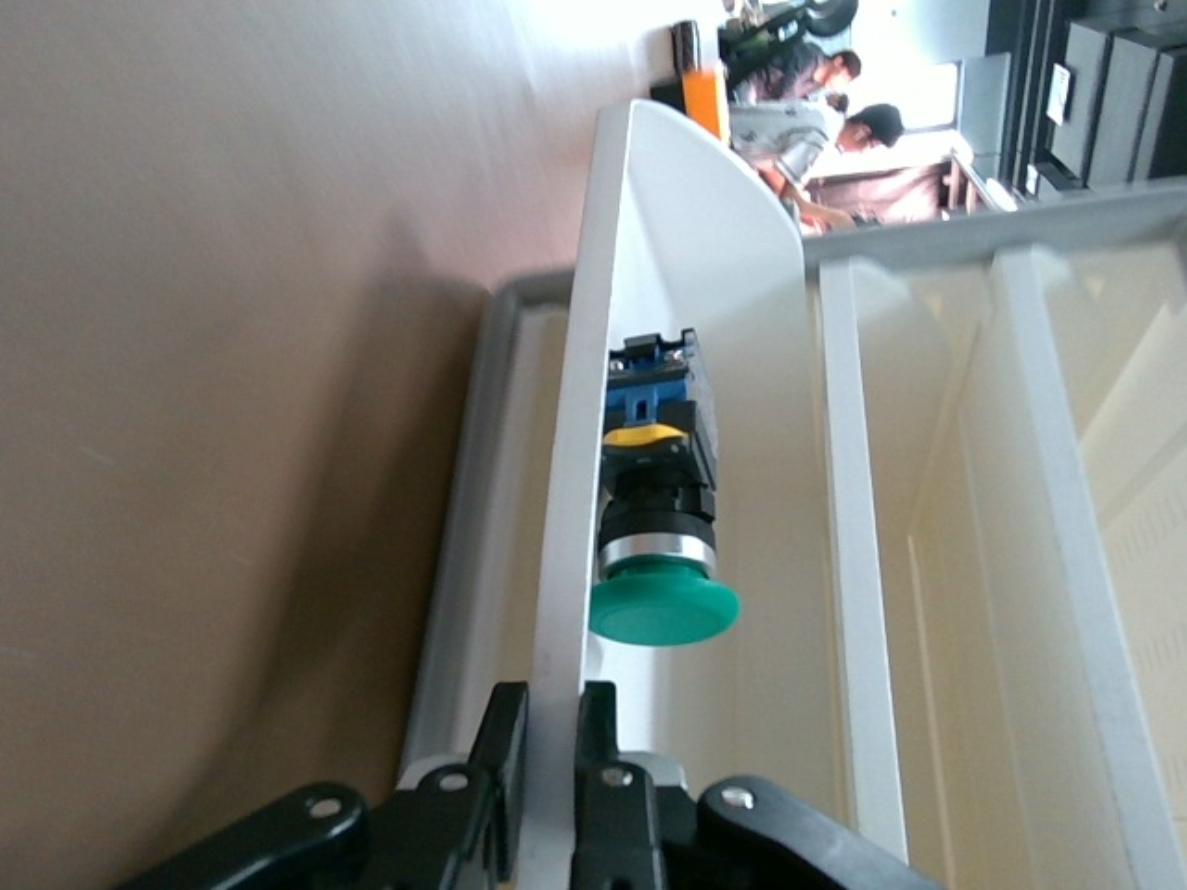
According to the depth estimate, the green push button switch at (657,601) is 16.2 centimeters from the camera.
